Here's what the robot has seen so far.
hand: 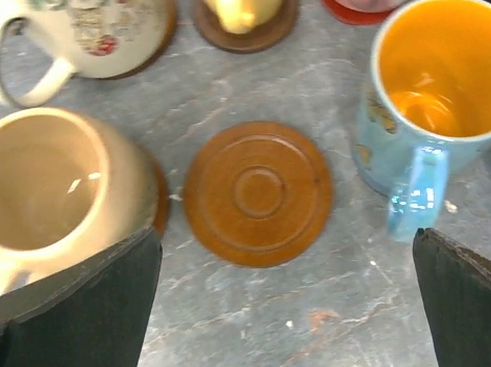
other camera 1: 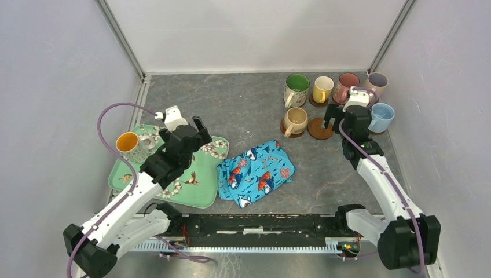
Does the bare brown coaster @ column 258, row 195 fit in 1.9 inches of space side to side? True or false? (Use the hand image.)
false
